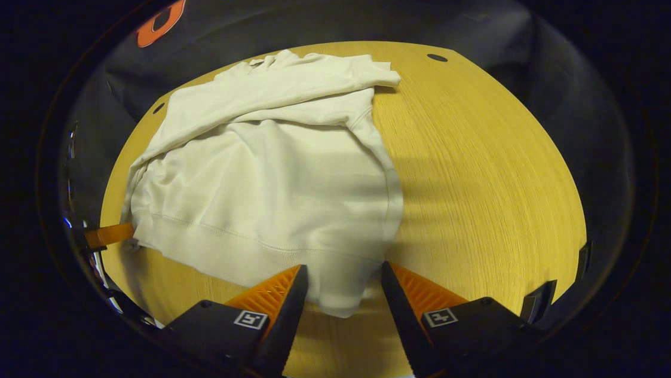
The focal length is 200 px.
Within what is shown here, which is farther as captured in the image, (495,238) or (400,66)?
(400,66)

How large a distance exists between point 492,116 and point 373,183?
0.24m

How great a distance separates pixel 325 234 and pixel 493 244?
0.15 metres

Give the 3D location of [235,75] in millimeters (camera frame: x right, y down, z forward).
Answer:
(-228, -286, 315)

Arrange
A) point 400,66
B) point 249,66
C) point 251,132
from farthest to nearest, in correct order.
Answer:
point 249,66 → point 400,66 → point 251,132

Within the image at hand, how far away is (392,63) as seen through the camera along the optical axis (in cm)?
30.3

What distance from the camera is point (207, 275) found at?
13.2 centimetres

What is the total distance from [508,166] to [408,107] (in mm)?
157

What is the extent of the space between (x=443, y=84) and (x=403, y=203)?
0.895 feet

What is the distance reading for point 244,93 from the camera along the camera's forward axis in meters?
0.24

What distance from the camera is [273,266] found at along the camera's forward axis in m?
0.14

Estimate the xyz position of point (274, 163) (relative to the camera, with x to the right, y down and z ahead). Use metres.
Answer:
(-0.057, -0.027, 0.173)

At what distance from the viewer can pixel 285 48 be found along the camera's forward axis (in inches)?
16.49

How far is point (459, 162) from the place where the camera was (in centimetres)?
17.0

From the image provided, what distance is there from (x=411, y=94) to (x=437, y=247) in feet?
0.78

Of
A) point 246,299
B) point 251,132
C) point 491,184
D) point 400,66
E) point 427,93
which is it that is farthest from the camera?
point 400,66

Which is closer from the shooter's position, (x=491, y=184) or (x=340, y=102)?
(x=491, y=184)

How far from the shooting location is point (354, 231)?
0.15 metres

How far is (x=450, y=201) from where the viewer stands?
0.15m

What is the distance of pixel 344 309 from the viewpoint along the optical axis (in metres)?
0.12

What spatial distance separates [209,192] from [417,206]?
20.2 cm

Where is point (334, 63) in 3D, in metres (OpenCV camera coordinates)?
(-0.004, -0.247, 0.269)

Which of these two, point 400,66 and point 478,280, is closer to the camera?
point 478,280
